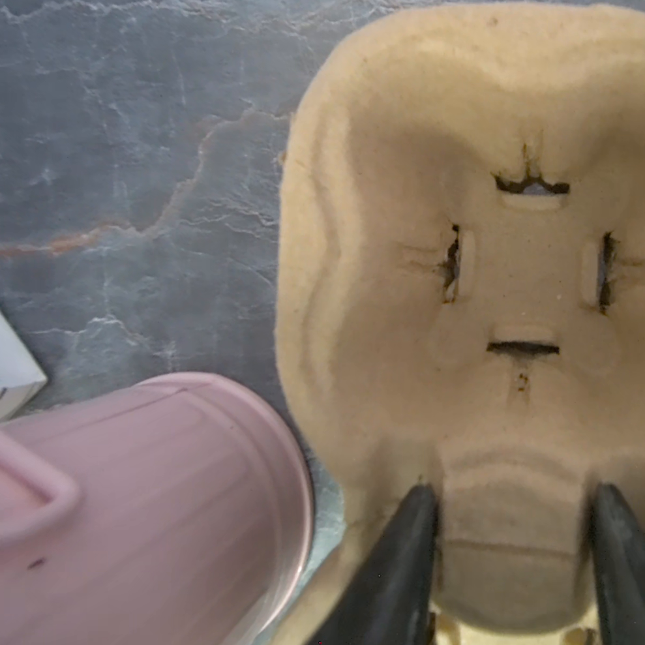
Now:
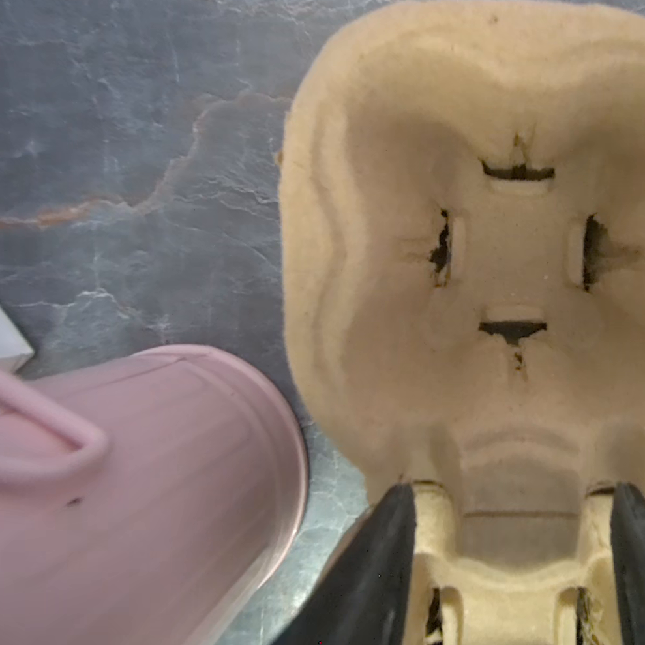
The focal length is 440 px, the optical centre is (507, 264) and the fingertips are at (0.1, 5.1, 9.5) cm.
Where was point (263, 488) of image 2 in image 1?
[262, 527]
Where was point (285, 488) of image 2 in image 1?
[286, 526]
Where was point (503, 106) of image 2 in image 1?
[507, 110]
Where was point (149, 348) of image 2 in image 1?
[154, 376]
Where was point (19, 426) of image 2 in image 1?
out of view
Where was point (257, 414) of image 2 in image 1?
[257, 447]
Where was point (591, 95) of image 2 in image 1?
[599, 99]
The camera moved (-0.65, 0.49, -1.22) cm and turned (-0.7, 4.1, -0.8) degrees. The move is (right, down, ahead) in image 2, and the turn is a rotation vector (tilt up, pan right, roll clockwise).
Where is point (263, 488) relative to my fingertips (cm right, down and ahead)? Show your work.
Match in image 1: (262, 527)
Lens distortion: small
Without the rotation = (262, 527) rotated by (0.7, -4.1, 0.8) degrees = (217, 527)
Shift in x = 217 - 263 = -46 px
Pixels from centre = 217 - 507 = -290 px
Depth = (focal length × move right - pixels from centre × move ahead) / shift = (440 × (-0.65) - (-290) × (-1.22)) / (-46) = (-286 - 353.8) / (-46) = -639.8 / (-46) = 13.9 cm
Right of the camera ≈ -7.8 cm
Down from the camera ≈ 6.6 cm
From the fingertips = (right, down, depth) - fingertips = (-7.8, 6.6, 13.9) - (0.1, 5.1, 9.5) = (-7.9, 1.5, 4.4) cm
Between the fingers? no
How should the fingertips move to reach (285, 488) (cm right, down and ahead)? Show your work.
Match in image 1: (286, 526)
Lens distortion: small
Without the rotation = (286, 526) rotated by (0.7, -4.1, 0.8) degrees = (243, 526)
Shift in x = 243 - 285 = -42 px
Pixels from centre = 243 - 507 = -264 px
Depth = (focal length × move right - pixels from centre × move ahead) / shift = (440 × (-0.65) - (-264) × (-1.22)) / (-42) = (-286 - 322.08) / (-42) = -608.08 / (-42) = 14.5 cm
Right of the camera ≈ -7.4 cm
Down from the camera ≈ 6.9 cm
From the fingertips = (right, down, depth) - fingertips = (-7.4, 6.9, 14.5) - (0.1, 5.1, 9.5) = (-7.5, 1.8, 5.0) cm
Between the fingers? no
